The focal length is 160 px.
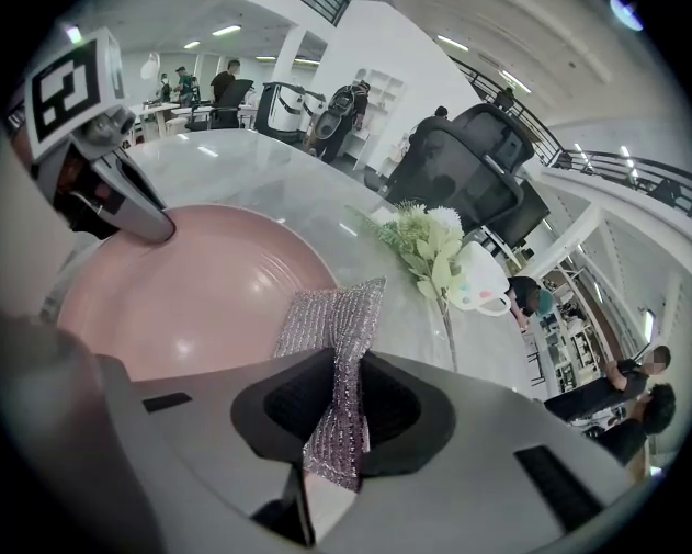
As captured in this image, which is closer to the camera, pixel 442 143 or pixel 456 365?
pixel 456 365

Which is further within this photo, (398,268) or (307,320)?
(398,268)

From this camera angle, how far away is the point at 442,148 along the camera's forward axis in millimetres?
415

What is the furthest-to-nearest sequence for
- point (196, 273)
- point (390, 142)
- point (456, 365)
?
point (390, 142) > point (456, 365) > point (196, 273)

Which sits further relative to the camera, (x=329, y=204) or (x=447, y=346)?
(x=329, y=204)

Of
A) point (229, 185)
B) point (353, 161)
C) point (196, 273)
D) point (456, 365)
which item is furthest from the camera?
point (353, 161)

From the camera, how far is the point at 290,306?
0.478 ft

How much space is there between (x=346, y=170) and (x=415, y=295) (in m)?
3.012

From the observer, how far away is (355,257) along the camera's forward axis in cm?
23.4

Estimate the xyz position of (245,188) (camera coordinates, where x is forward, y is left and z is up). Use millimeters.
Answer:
(233, 170, 147)

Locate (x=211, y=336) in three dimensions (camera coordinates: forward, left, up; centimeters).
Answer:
(10.8, 10.7, -4.8)

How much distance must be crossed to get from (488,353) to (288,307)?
0.324m

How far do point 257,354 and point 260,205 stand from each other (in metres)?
0.208

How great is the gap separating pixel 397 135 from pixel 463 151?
2840 mm

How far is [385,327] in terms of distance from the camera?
185 millimetres

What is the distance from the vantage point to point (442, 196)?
0.567 m

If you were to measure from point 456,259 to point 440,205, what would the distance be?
0.500 m

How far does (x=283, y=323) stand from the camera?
137 millimetres

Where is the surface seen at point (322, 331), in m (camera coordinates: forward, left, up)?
(0.127, 0.018, -0.043)

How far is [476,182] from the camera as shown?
1.507 feet

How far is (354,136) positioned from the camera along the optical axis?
8.204 ft

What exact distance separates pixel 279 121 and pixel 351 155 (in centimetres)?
148.4

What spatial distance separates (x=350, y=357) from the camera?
0.329 ft
